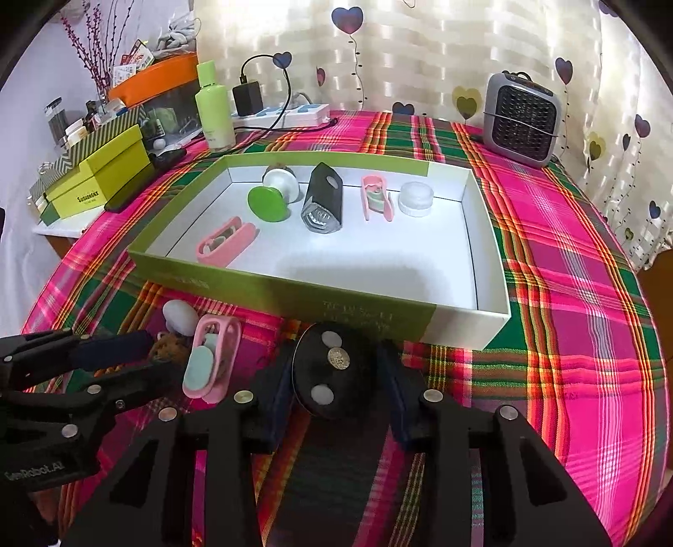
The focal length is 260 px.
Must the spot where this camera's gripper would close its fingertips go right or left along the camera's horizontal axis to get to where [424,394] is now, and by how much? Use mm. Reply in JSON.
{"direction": "right", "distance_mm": 29}

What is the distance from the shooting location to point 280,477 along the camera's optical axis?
0.091m

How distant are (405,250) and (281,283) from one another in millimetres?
94

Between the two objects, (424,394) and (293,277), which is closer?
(424,394)

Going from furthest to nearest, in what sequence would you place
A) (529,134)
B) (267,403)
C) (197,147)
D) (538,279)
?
(197,147)
(529,134)
(538,279)
(267,403)

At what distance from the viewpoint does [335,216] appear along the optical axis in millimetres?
175

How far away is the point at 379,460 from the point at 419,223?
164 millimetres

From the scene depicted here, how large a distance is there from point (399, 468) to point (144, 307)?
0.639 feet

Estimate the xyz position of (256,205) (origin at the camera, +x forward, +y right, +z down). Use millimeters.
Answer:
(191, -62, -61)

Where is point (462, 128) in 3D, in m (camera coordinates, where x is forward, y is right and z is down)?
(0.369, 0.232, -0.279)

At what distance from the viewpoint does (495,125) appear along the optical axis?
26.3 cm

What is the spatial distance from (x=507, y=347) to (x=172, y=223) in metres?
0.261

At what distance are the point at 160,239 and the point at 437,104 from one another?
542 mm

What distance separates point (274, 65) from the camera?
0.424m

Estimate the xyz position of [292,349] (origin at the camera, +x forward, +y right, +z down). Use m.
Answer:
(0.110, -0.019, 0.029)

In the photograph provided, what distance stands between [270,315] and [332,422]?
0.229 feet

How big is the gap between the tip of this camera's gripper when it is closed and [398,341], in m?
0.033

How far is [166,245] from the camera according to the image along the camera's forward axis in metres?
0.182

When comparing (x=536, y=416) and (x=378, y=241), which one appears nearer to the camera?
(x=536, y=416)

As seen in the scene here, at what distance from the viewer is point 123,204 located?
265 mm

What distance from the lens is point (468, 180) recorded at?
184 millimetres

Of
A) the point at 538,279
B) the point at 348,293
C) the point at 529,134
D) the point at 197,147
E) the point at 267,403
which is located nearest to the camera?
the point at 267,403

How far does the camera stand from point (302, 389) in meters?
0.098

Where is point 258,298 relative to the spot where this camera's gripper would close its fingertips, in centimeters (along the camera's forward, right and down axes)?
(0.5, -4.2, -2.8)

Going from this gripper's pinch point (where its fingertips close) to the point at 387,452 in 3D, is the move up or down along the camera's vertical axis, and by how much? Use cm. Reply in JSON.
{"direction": "down", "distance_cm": 4.0}

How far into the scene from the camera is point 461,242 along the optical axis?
174 mm

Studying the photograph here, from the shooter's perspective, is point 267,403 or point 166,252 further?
point 166,252
